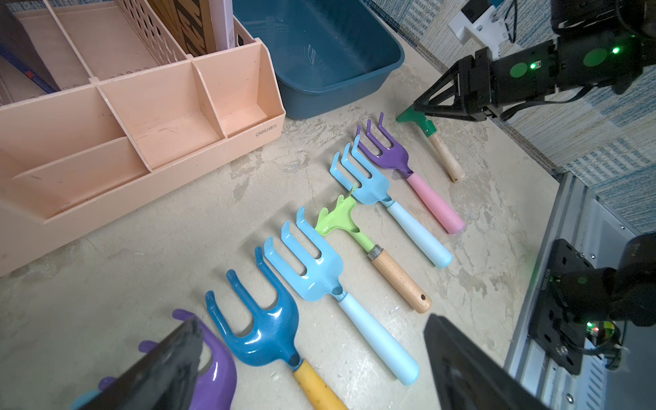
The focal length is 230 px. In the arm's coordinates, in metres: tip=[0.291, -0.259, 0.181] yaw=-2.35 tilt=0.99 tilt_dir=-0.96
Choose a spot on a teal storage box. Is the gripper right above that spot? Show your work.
Teal storage box: at (319, 96)
Spot straight below the gripper: (277, 331)
Gap right in the picture ≈ 0.028 m
Gap up in the picture ≈ 0.251 m
Picture right, in the arm's axes = (cos(yaw), sin(yaw)) = (cos(-2.35), sin(-2.35)) = (-0.703, -0.711)
Picture up, in the arm's axes = (-sin(yaw), cos(yaw)) = (0.711, -0.703)
Move = gap right × picture right + gap up × picture up = 0.028 × (-0.703, -0.711) + 0.251 × (0.711, -0.703) = (0.159, -0.196) m
Goal = tip + move = (0.291, -0.259) + (0.159, -0.196) = (0.450, -0.455) m
Distance to move = √(0.159² + (-0.196)²) = 0.252 m
Lined up (within 0.02 m)? 0.252 ≥ 0.02, so no
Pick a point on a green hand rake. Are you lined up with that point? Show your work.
Green hand rake: at (441, 150)
Spot straight below the gripper: (277, 331)
Gap right in the picture ≈ 0.264 m
Gap up in the picture ≈ 0.259 m
Picture right, in the arm's axes = (cos(yaw), sin(yaw)) = (cos(-2.35), sin(-2.35)) = (-0.703, -0.711)
Picture up, in the arm's axes = (-sin(yaw), cos(yaw)) = (0.711, -0.703)
Move = gap right × picture right + gap up × picture up = 0.264 × (-0.703, -0.711) + 0.259 × (0.711, -0.703) = (-0.001, -0.370) m
Goal = tip + move = (0.291, -0.259) + (-0.001, -0.370) = (0.290, -0.629) m
Distance to move = √((-0.001)² + (-0.370)²) = 0.370 m
Lined up (within 0.02 m)? 0.370 ≥ 0.02, so no
